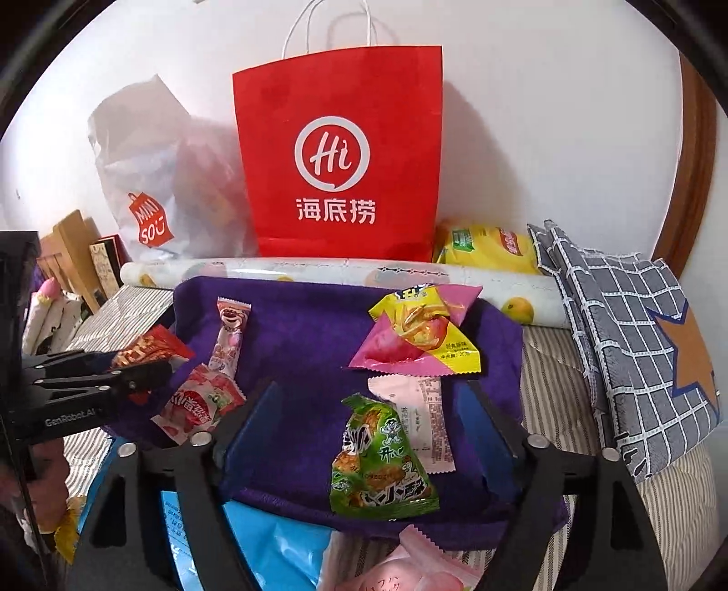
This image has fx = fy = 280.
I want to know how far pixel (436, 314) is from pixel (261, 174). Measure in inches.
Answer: Around 9.9 inches, point to point.
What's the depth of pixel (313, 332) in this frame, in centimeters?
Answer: Approximately 26.3 centimeters.
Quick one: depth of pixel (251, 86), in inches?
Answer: The depth is 8.2 inches.
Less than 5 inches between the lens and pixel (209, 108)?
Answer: No.
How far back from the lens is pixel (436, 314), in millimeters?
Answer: Pixel (436, 314) sits about 196 millimeters away.
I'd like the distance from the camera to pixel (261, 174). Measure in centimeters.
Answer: Somewhere near 28.2 centimeters.
